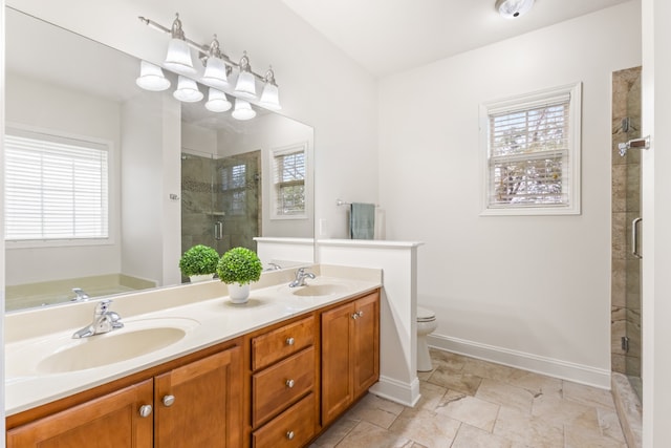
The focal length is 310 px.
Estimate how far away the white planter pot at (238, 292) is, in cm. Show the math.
Edge pixels: (227, 289), (250, 289)
Physical size ≈ 11.9 cm
Apparent size = 250 - 227 = 23 px
Depth = focal length × physical size / apparent size = 310 × 11.9 / 23 = 160.4 cm
